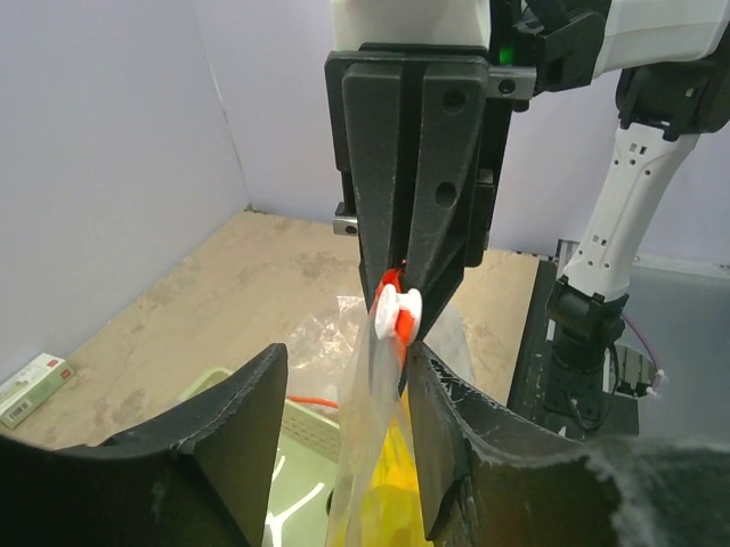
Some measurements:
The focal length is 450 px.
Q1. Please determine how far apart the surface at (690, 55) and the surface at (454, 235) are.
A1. ~32.6 centimetres

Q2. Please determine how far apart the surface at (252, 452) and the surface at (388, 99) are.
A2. ~12.0 centimetres

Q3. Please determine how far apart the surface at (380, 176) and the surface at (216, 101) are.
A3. ~93.4 centimetres

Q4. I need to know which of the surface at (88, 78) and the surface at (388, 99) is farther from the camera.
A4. The surface at (88, 78)

